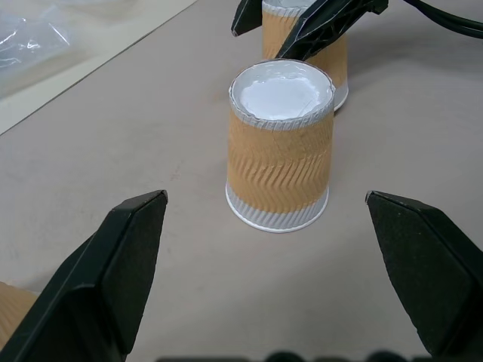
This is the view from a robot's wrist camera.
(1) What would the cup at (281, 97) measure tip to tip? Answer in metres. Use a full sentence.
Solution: Along its longest axis, the cup at (281, 97) measures 0.107 meters.
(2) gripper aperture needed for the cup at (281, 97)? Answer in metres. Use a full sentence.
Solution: The cup at (281, 97) is roughly 0.059 meters across.
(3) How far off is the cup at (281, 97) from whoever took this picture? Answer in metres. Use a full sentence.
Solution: The cup at (281, 97) is at a depth of 0.156 meters.
